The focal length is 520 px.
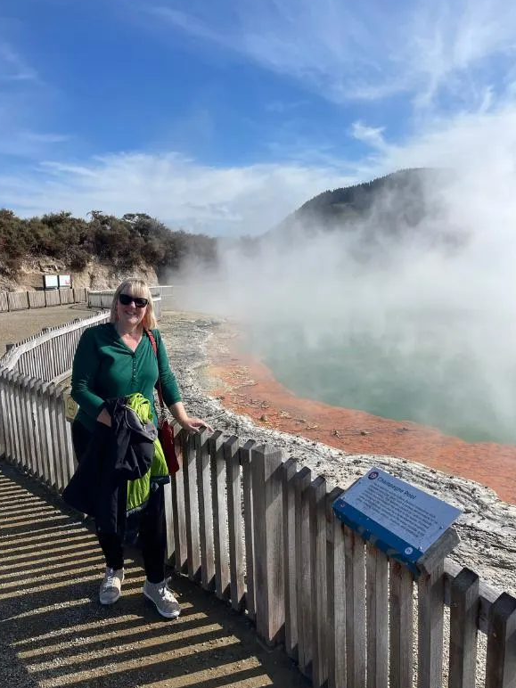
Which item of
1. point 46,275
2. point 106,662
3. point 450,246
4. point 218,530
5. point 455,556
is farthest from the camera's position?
point 450,246

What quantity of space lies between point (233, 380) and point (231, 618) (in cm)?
899

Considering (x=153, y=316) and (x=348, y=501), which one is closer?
(x=348, y=501)

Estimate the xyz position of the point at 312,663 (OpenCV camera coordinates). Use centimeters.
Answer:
(26, 154, 250)

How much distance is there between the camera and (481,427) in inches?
372

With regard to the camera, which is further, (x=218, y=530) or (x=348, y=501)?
(x=218, y=530)

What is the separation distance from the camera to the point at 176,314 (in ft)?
82.8

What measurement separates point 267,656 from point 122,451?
130 centimetres

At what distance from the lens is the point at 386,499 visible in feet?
6.56

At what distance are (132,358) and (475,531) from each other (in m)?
3.45

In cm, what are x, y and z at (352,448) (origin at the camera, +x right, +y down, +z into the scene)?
(140, 156, 768)

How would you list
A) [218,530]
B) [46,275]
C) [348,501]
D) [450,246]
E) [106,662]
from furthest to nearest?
[450,246], [46,275], [218,530], [106,662], [348,501]

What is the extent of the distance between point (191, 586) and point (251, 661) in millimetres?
759

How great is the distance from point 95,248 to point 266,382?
1211 inches

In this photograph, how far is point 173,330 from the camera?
766 inches

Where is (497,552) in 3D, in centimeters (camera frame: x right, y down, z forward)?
(191, 167, 414)

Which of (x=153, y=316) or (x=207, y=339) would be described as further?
(x=207, y=339)

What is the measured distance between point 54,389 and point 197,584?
208 centimetres

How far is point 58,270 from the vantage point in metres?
34.5

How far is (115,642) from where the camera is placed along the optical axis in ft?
8.98

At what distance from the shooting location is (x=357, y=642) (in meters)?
2.25

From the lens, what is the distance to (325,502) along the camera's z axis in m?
2.31

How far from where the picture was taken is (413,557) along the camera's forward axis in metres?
1.80
